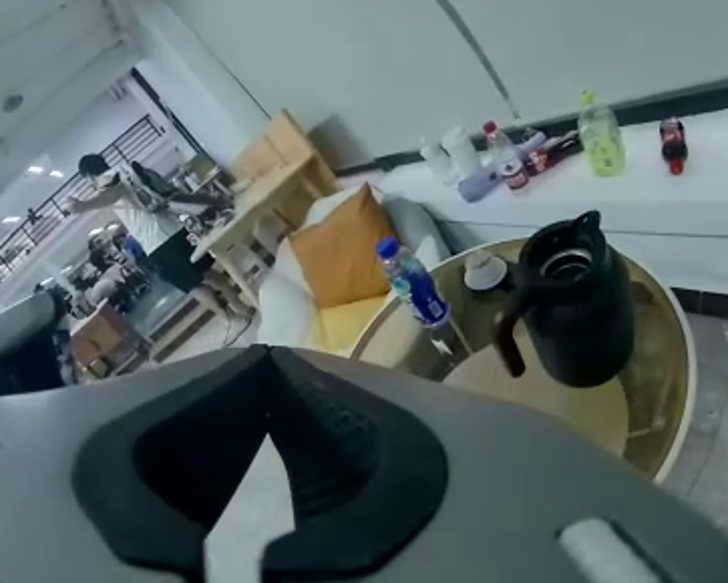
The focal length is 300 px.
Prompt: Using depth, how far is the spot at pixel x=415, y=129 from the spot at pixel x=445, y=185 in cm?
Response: 27.3

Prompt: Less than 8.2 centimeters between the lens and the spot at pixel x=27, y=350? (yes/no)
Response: no

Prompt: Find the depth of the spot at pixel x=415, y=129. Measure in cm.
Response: 113.1

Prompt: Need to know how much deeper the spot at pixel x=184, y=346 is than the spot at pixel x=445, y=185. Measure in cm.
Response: 140.2

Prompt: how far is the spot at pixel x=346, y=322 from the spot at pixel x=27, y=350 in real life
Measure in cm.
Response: 107.8

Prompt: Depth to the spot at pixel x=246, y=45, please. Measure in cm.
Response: 124.6

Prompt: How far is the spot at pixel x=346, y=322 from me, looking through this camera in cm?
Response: 121.1

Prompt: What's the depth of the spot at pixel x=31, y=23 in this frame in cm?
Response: 68.3

